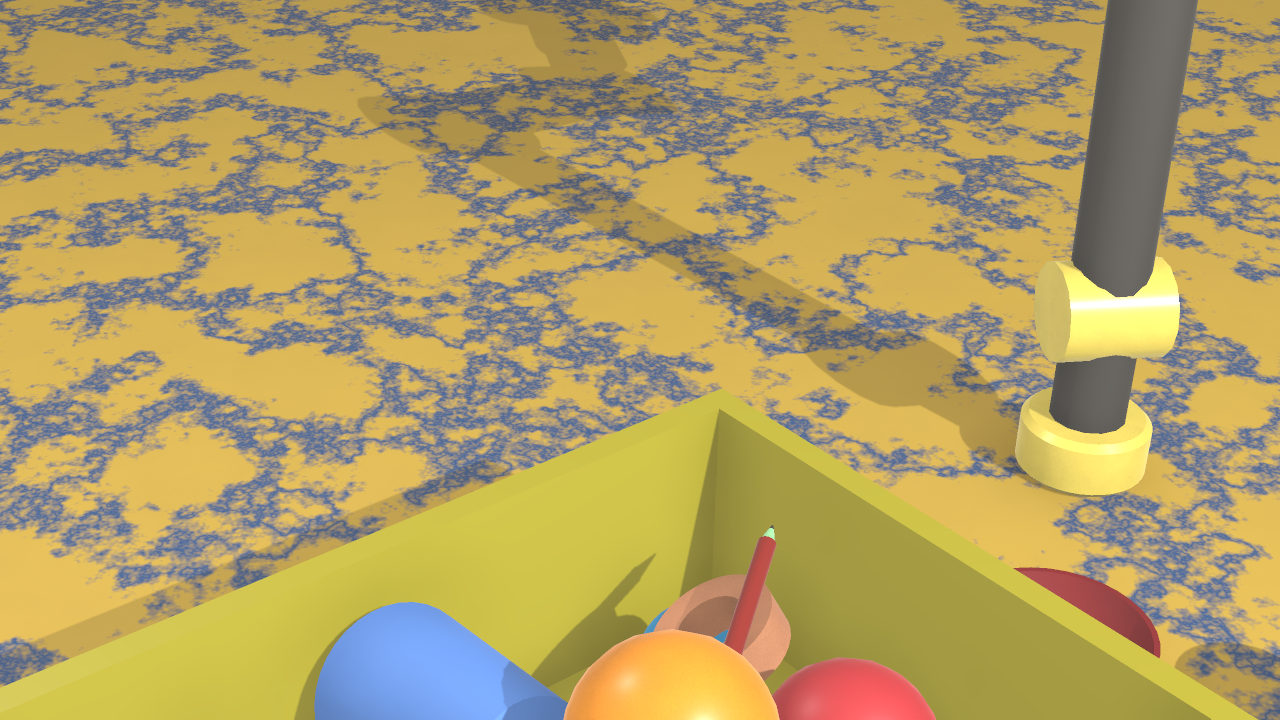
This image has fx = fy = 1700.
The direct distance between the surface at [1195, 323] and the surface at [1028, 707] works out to 51.6 cm.
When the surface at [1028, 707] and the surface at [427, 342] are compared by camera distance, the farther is the surface at [427, 342].
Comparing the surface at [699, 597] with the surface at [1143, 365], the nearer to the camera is the surface at [699, 597].
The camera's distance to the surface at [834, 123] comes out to 143.6 cm.
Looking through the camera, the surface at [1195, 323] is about 113.6 cm away.
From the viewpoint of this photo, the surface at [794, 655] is 81.7 cm away.
